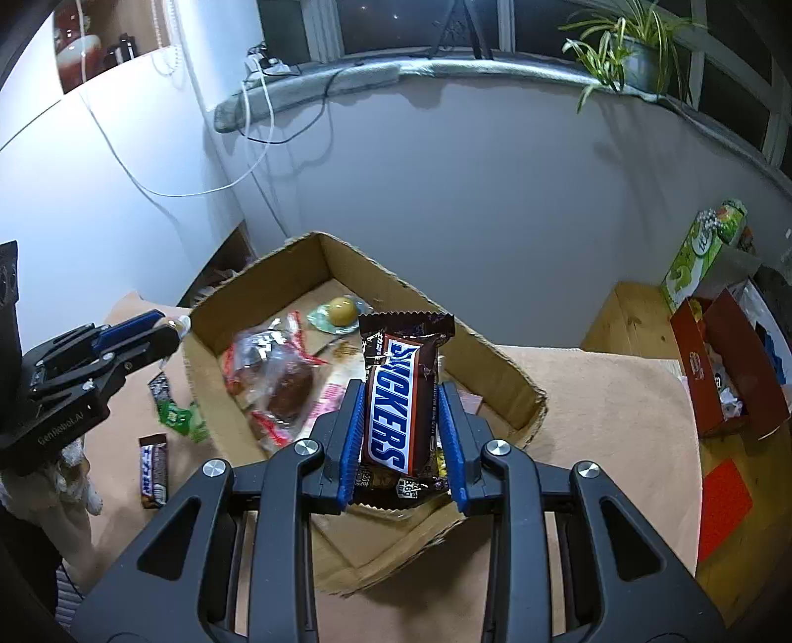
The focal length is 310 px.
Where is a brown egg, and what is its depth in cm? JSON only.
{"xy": [342, 311], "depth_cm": 26.8}
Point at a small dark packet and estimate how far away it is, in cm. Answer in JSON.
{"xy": [152, 445], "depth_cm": 19.7}
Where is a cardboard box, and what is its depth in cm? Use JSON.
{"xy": [361, 545], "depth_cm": 15.9}
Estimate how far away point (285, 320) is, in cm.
26.3
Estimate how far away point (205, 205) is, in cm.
57.7
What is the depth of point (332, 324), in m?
0.27
